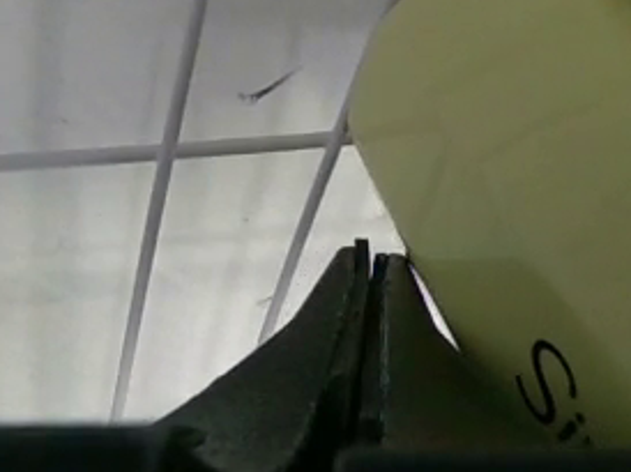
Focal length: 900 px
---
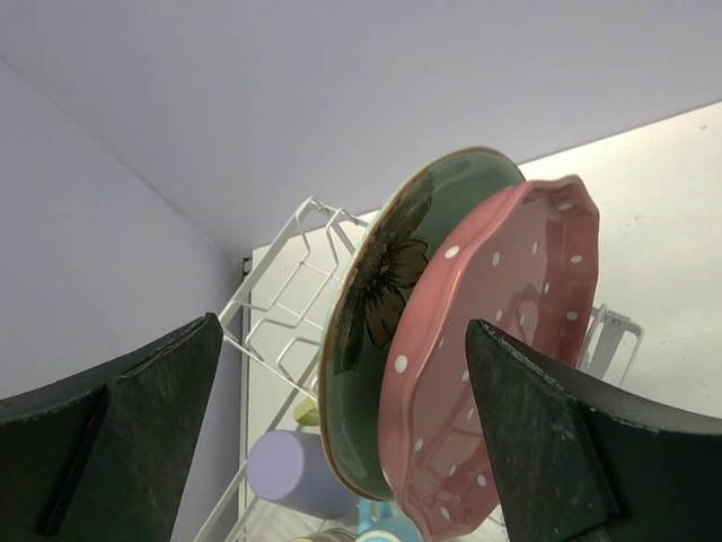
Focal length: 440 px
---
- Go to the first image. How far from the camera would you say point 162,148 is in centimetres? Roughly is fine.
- approximately 19cm
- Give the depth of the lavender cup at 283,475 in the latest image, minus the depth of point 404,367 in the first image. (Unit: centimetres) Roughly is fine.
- 29cm
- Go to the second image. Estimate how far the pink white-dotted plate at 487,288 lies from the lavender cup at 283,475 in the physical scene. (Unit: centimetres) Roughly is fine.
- approximately 28cm
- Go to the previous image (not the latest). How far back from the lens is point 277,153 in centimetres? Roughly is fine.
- approximately 21cm
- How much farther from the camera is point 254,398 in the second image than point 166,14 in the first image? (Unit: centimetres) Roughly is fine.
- 47cm
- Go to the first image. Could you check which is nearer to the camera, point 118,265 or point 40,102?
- point 40,102
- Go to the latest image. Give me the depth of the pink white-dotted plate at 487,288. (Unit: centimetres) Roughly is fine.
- approximately 21cm
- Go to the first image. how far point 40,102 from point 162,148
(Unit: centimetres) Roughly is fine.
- approximately 3cm
